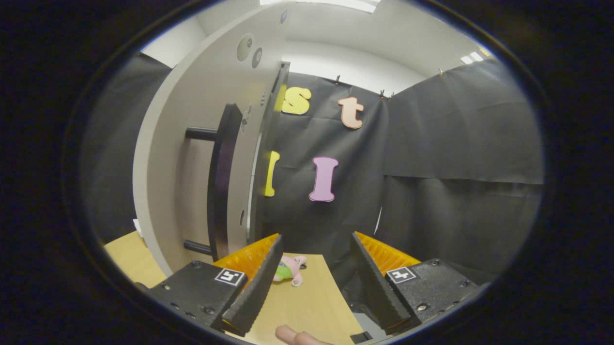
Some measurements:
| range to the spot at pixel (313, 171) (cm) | 97.6 |
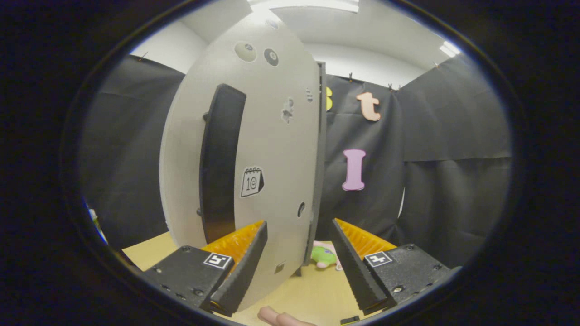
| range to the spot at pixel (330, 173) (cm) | 94.5 |
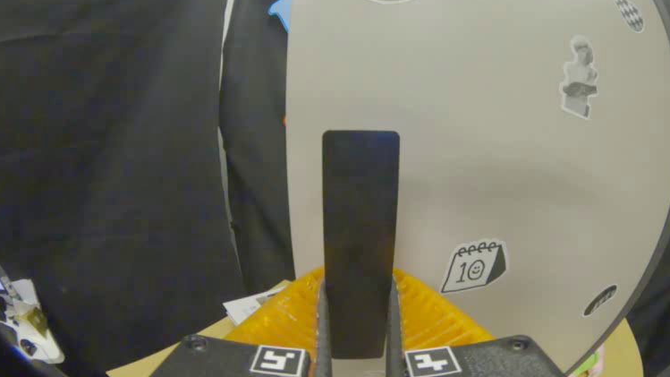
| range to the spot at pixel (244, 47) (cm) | 102.5 |
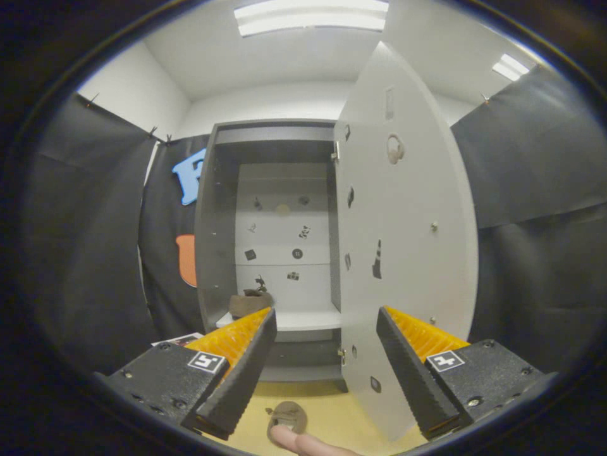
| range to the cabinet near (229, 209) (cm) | 68.7 |
